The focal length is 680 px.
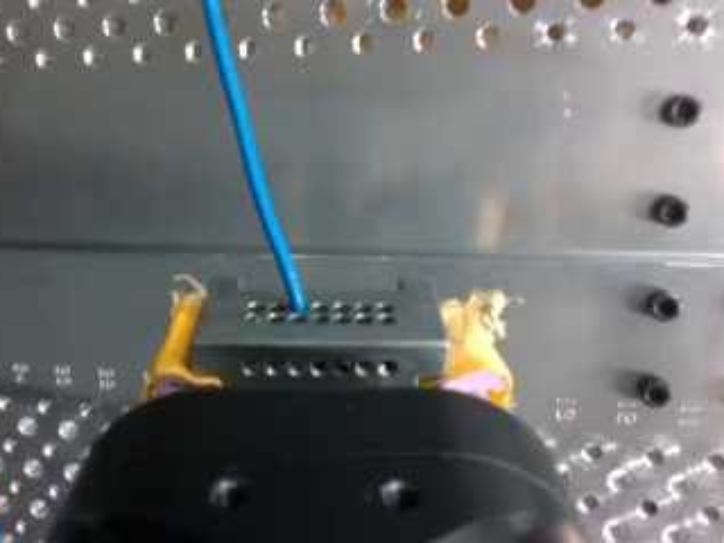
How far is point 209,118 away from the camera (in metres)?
0.242

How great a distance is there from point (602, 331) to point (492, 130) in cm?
7.8

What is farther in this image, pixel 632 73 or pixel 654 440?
pixel 654 440

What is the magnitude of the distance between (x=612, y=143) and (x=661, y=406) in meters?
0.090

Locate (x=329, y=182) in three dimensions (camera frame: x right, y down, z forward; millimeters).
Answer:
(-12, -32, 240)

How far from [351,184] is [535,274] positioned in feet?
0.231

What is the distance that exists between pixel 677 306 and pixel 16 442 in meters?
0.270

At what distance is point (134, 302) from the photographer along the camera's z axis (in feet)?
0.868

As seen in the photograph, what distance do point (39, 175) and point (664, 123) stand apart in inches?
8.79

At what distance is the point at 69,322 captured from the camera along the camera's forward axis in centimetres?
27.2

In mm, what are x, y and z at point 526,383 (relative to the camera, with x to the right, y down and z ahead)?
(58, 40, 245)

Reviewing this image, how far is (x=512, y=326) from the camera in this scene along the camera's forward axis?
24.2cm

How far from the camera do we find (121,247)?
26.0 cm

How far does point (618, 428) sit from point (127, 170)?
20.1 centimetres

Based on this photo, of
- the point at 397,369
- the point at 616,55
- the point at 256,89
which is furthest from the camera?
the point at 256,89

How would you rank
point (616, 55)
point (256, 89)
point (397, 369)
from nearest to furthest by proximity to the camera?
point (397, 369), point (616, 55), point (256, 89)

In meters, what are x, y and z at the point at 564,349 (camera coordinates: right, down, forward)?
(0.070, 0.027, 0.240)

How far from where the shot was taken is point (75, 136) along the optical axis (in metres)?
0.252

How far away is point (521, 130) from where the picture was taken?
22.6cm

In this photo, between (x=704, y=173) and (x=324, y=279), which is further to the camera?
(x=324, y=279)

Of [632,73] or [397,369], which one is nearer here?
[397,369]

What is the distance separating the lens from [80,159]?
25.4cm

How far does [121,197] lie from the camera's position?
0.837 ft
